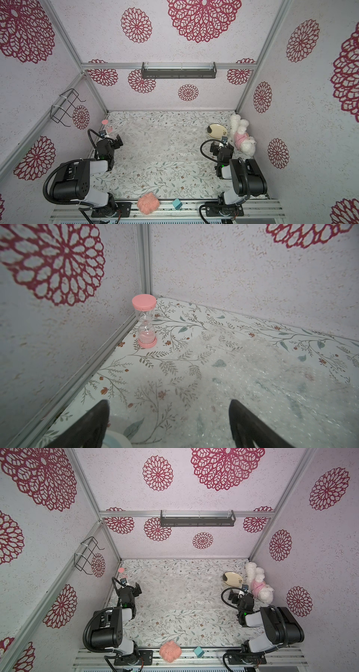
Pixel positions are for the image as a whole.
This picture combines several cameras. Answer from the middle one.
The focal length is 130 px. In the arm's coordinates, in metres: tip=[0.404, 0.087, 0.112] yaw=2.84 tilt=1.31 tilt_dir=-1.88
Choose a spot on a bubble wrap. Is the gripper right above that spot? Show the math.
Bubble wrap: at (252, 388)
Spot straight below the gripper: (168, 438)
Offset right in the image ≈ 0.145 m
Offset up in the image ≈ 0.066 m
Image right, in the arm's axes = (cos(yaw), sin(yaw)) = (cos(2.84), sin(2.84)) = (-0.955, 0.297)
Image up, in the arm's axes = (-sin(yaw), cos(yaw)) = (-0.297, -0.955)
Move = offset right × image right + offset up × image up = 0.145 × (-0.955, 0.297) + 0.066 × (-0.297, -0.955) = (-0.158, -0.020) m
Target = tip + move = (0.404, 0.087) + (-0.158, -0.020) = (0.246, 0.067) m
Length of the move = √((-0.158)² + (-0.020)²) = 0.159 m
Lined up (within 0.02 m)? 0.159 ≥ 0.02, so no
